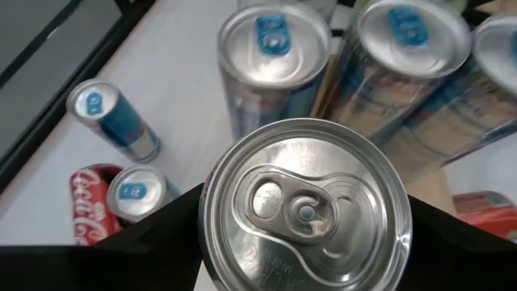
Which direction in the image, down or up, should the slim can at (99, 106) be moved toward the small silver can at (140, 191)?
down

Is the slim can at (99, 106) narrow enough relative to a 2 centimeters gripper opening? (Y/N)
N.

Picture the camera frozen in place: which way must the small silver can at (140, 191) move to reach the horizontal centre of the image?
right

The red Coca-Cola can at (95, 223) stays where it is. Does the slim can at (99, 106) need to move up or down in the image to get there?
down

